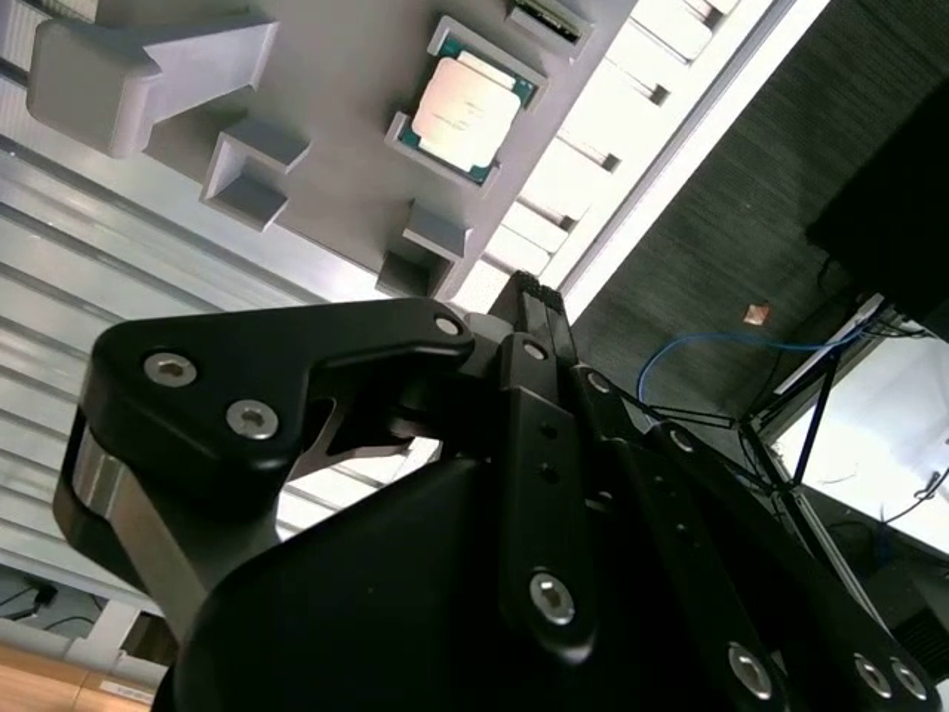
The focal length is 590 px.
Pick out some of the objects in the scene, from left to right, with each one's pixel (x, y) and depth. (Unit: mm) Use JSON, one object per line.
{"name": "gray plastic bracket", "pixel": [106, 89], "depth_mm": 161}
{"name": "gray plastic bracket", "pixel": [249, 160], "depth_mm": 307}
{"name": "gray plastic bracket", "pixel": [401, 120], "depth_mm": 284}
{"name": "gray plastic bracket", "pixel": [418, 261], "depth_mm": 337}
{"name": "gray plastic bracket", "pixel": [448, 27], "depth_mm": 263}
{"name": "gray plastic bracket", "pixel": [552, 40], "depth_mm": 256}
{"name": "small brown square", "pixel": [755, 315], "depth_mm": 1321}

